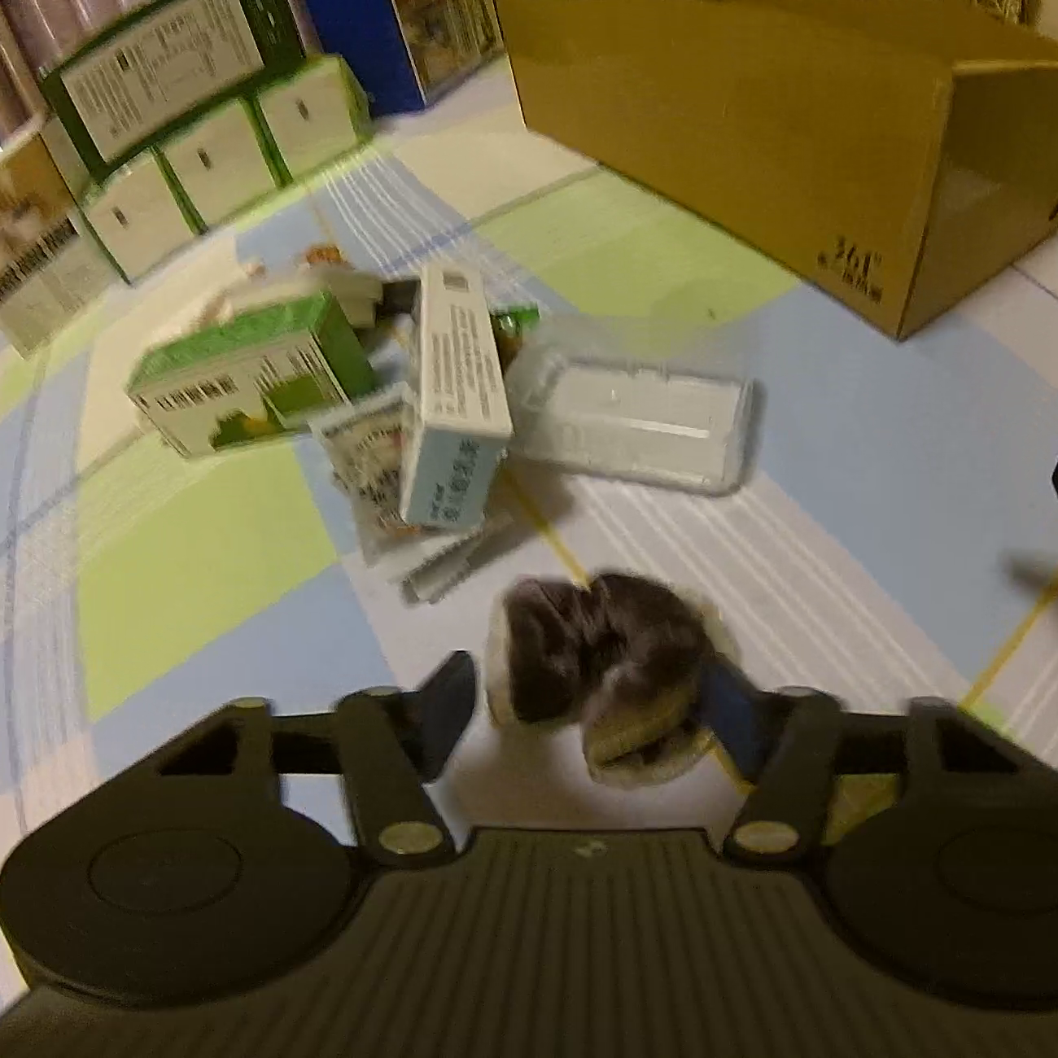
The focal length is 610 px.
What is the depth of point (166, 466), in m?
0.262
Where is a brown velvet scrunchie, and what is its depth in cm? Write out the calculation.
Location: (616, 648)
Endpoints: (588, 768), (616, 573)
Span in pixels = sqrt((616 - 588)^2 + (768 - 573)^2) = 197 px
Real span: about 5.2 cm
Depth = focal length * real span / span in pixels = 610 * 5.2 / 197 = 16.1 cm
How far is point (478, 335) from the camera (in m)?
0.202
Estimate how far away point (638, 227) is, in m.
0.308
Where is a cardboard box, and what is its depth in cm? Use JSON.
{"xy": [892, 148], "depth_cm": 17.3}
